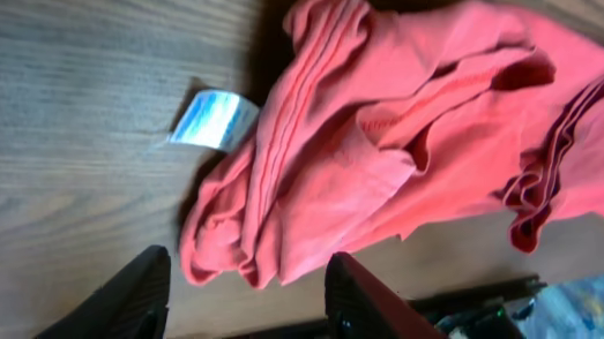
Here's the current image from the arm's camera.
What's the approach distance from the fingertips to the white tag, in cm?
9.3 centimeters.
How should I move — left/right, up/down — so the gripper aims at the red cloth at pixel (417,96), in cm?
6.7 centimeters right, 2.0 centimeters up.
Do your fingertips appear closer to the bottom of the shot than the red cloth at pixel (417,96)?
Yes.
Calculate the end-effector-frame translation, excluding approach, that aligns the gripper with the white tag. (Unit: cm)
1.4 centimeters left, 0.1 centimeters up.
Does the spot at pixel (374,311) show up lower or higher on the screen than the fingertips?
Lower.
